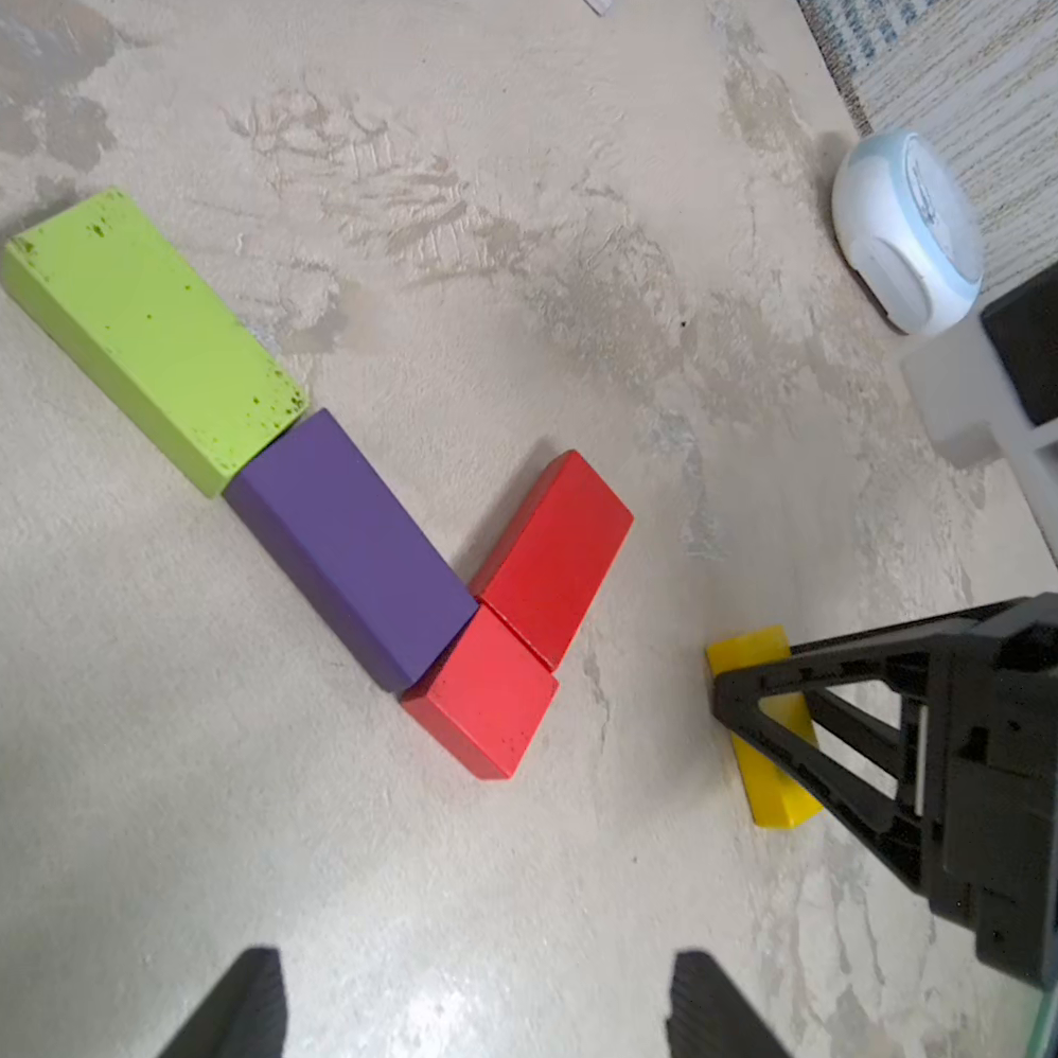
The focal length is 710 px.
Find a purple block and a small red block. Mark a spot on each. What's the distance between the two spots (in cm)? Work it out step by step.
Purple block: at (310, 498), depth ≈ 16.5 cm
Small red block: at (543, 572), depth ≈ 20.0 cm
Gap across the image ≈ 5.9 cm
Depth gap = 20.0 - 16.5 = 3.5 cm
Total distance = √(gap across the image² + depth gap²) = √(5.9² + 3.5²) = 6.9 cm
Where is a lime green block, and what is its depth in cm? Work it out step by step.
Position in the image: (98, 277)
Edge pixels: (97, 384), (205, 282)
Size in the image = √((205 - 97)² + (384 - 282)²) = 149 px
Physical size ≈ 3.3 cm
Distance = focal length × physical size / size in the image = 710 × 3.3 / 149 = 15.7 cm
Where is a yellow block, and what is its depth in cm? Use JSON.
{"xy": [783, 807], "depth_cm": 23.6}
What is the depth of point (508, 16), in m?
0.29
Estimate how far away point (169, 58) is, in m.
0.19
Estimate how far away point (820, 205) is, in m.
0.40
